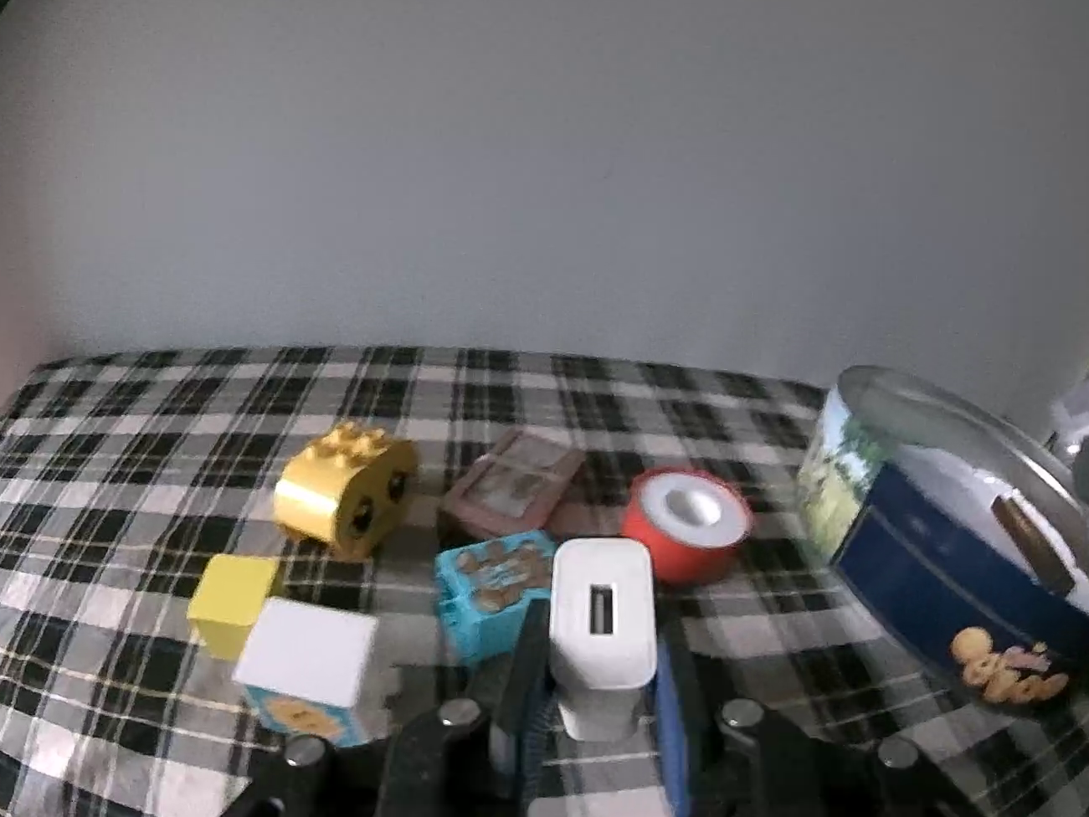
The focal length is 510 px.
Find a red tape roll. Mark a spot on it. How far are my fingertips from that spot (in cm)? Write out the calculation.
Where the fingertips would meet: at (600, 618), depth ≈ 13.1 cm
Red tape roll: at (689, 516), depth ≈ 23.1 cm
Forward = object depth − fingertip depth = 23.1 − 13.1 = 10.0 cm
Right of the fingertips ≈ 4.0 cm
Down from the fingertips ≈ -2.0 cm
Distance = √(forward² + right² + down²) = √(10.0² + 4.0² + (-2.0)²) = 11.0 cm
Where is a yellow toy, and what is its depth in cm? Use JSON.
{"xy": [340, 494], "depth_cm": 16.5}
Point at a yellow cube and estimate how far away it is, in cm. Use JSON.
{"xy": [233, 588], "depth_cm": 13.7}
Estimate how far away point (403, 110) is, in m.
0.253
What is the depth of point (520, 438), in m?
0.255
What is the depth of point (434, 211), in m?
0.304
